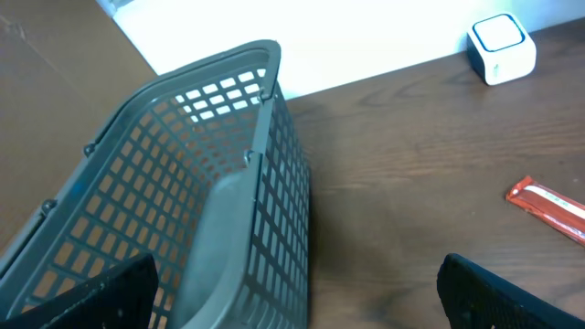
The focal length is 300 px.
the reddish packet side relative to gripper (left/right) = right
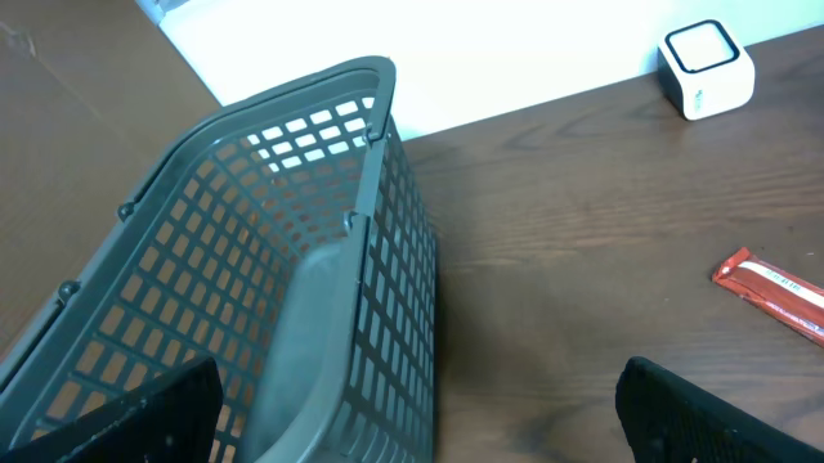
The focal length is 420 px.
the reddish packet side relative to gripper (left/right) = right
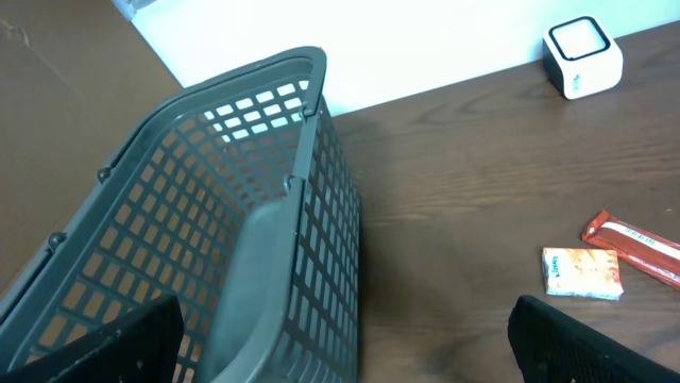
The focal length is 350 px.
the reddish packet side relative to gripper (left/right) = right
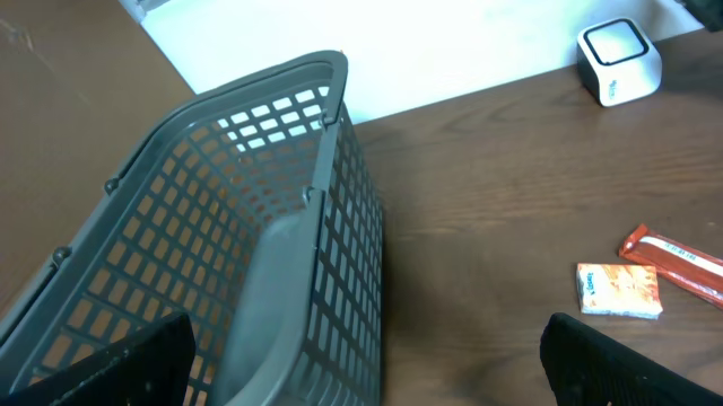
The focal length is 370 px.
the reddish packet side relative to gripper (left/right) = right
